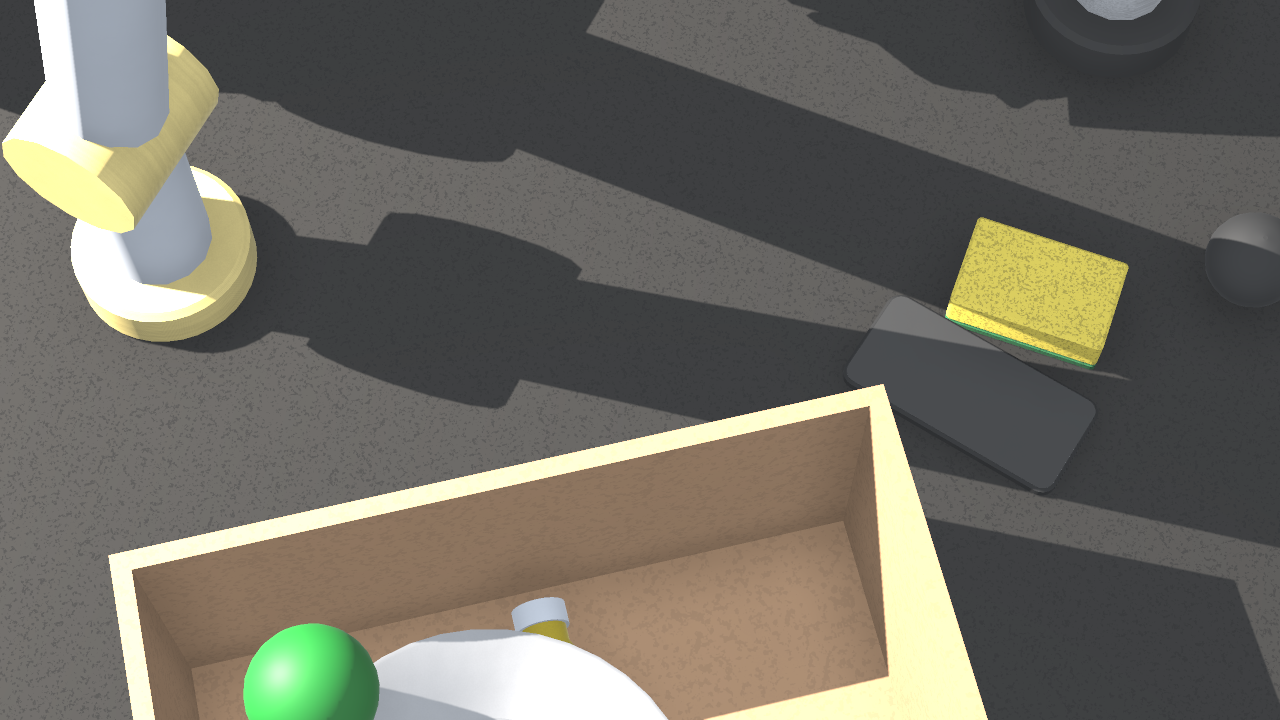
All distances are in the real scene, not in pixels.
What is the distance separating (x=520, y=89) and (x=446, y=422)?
232mm

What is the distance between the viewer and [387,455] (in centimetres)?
134.2

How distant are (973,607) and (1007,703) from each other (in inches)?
2.30

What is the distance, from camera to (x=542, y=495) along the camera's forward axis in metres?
1.175

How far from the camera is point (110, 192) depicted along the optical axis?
1201mm

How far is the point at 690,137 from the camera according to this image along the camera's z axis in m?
1.432

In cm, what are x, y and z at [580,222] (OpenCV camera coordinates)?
(-3.7, -8.4, 140.7)

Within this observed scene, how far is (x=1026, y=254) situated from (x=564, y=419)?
0.292 metres

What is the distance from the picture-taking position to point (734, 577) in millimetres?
1308

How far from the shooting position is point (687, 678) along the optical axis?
128.3 centimetres

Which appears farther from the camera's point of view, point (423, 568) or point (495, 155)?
point (495, 155)

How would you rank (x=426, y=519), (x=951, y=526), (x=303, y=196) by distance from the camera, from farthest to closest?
(x=303, y=196)
(x=951, y=526)
(x=426, y=519)

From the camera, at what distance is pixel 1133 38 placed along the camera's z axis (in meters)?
1.421

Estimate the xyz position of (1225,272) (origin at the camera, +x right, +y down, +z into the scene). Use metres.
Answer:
(0.345, -0.052, 1.348)

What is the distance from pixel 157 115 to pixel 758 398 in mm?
392

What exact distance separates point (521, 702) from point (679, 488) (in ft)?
0.458

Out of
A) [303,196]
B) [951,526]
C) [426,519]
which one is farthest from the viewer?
[303,196]

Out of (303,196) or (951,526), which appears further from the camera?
(303,196)

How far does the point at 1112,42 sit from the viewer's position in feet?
4.659

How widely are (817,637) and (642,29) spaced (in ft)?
1.372

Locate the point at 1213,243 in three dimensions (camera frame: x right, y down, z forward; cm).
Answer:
(34.0, -6.9, 135.8)

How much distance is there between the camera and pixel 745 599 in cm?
130.3
